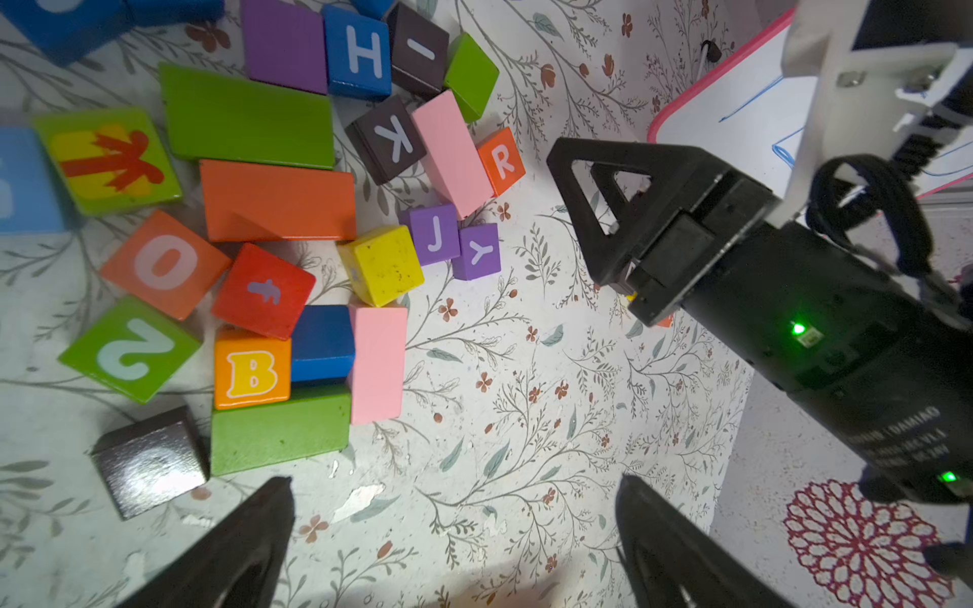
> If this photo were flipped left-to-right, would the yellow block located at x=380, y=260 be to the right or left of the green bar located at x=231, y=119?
Left.
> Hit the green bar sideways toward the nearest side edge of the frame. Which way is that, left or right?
Left.
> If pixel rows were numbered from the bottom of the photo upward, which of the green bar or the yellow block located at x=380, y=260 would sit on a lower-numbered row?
The yellow block.
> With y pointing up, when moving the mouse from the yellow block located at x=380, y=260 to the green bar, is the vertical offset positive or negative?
Positive.
